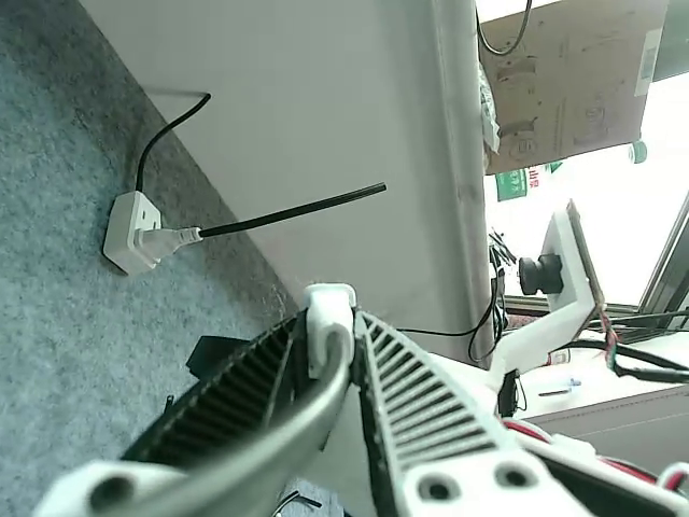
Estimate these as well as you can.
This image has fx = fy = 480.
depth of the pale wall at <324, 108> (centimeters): 43.7
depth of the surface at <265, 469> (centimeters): 8.3
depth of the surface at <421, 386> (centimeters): 9.9
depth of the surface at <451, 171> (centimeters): 50.8
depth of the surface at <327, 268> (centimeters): 64.2
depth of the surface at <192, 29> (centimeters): 37.3
